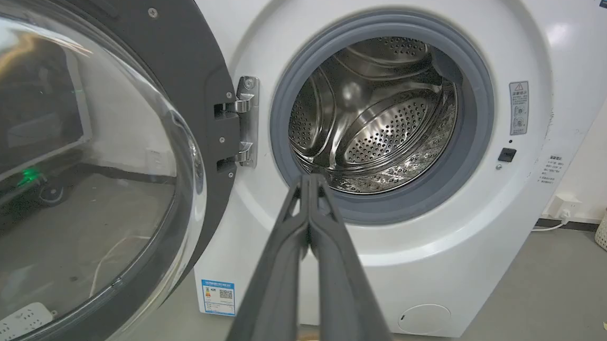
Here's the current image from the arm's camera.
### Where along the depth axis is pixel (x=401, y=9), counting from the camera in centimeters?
Pixel (x=401, y=9) sits 32.6 cm from the camera.

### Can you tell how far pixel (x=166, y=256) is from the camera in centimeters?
The depth of pixel (x=166, y=256) is 32.4 cm.

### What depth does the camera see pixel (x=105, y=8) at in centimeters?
The range from the camera to pixel (x=105, y=8) is 20.6 cm.

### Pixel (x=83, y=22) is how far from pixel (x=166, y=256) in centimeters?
The straight-line distance between pixel (x=166, y=256) and pixel (x=83, y=22) is 25.4 cm.

